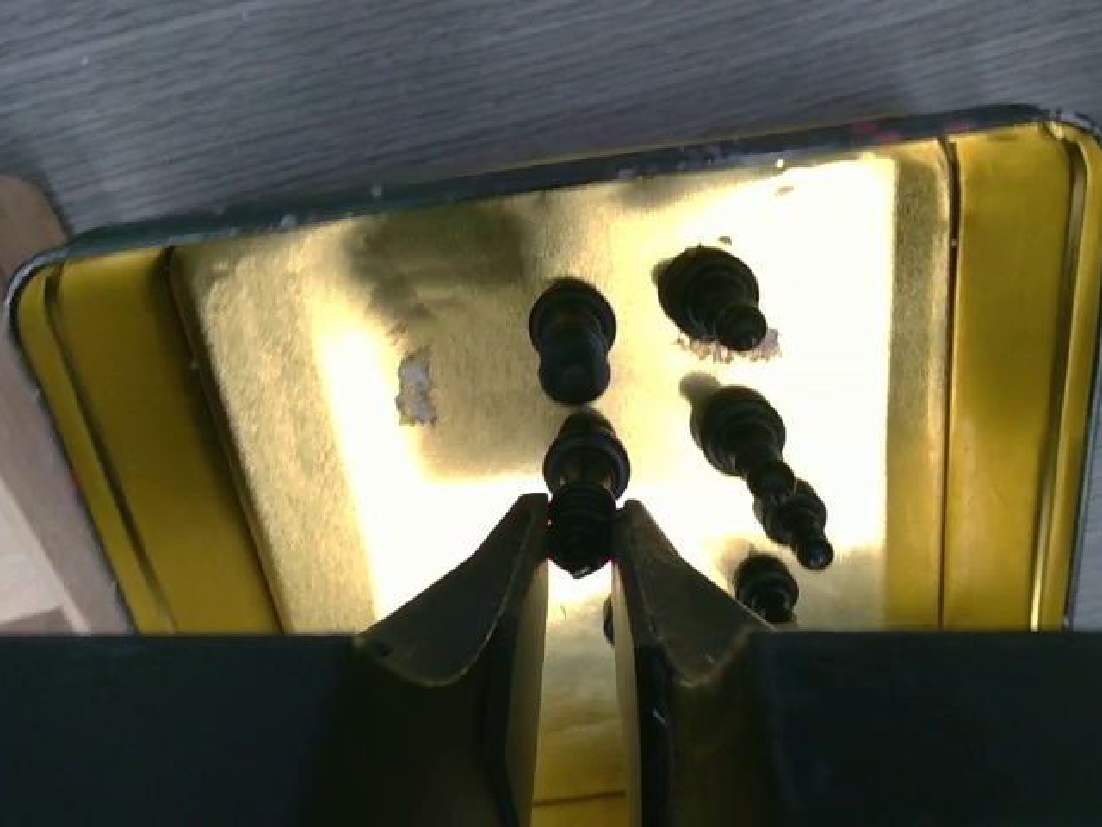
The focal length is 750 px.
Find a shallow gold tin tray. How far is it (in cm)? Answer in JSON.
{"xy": [279, 352], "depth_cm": 16.4}
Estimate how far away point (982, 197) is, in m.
0.149
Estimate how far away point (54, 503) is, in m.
0.150
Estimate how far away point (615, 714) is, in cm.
20.2
